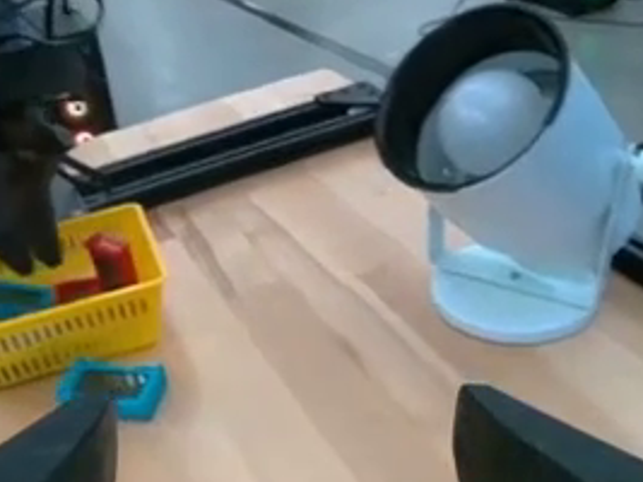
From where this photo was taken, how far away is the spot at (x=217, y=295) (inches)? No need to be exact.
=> I'd say 22 inches.
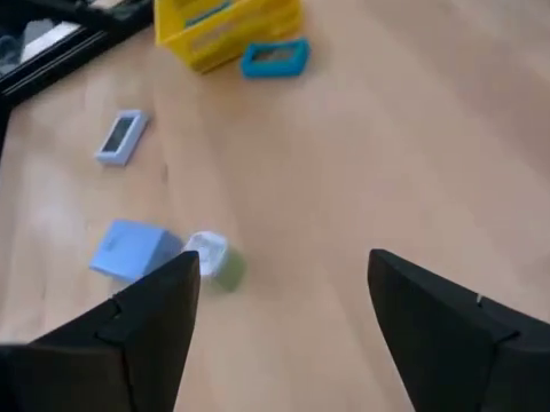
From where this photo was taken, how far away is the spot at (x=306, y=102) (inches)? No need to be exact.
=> I'd say 13 inches.
